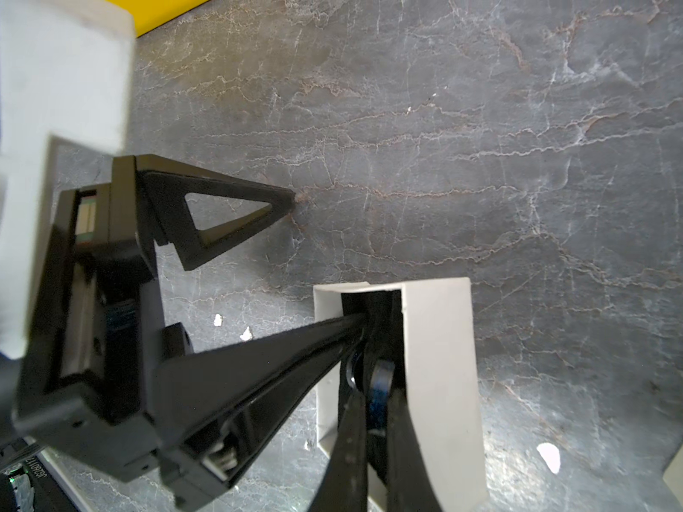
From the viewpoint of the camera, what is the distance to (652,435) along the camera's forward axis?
0.357ft

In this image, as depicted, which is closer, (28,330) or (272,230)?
(28,330)

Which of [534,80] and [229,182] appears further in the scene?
[229,182]

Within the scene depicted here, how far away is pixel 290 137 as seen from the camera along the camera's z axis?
0.672 feet

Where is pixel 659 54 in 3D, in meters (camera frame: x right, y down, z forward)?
(0.139, -0.082, 0.111)

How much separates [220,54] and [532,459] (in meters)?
0.325

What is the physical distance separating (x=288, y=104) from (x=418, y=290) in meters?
0.174

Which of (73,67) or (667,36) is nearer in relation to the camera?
(73,67)

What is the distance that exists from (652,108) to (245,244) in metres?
0.237

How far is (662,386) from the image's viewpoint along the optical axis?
108 millimetres

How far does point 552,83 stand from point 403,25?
9.1cm

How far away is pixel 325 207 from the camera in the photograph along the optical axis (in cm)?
18.9

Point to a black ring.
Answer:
(382, 376)

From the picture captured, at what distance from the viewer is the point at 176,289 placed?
253 mm

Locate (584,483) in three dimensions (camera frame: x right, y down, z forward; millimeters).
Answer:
(107, 94, 119)

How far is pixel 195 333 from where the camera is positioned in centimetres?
24.0

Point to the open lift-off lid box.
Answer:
(440, 355)

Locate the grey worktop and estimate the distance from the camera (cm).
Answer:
[534,178], 13.3 cm

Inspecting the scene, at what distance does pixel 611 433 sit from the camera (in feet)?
0.379

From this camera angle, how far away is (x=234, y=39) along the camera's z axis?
235 millimetres
